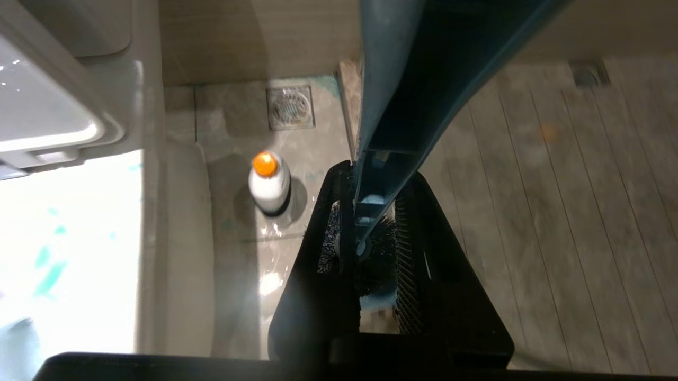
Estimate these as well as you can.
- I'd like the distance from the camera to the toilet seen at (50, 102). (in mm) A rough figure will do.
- 219 mm
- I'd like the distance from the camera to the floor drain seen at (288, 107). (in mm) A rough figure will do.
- 739 mm
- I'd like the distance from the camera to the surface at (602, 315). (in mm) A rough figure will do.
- 662 mm
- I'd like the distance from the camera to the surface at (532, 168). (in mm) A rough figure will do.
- 738 mm
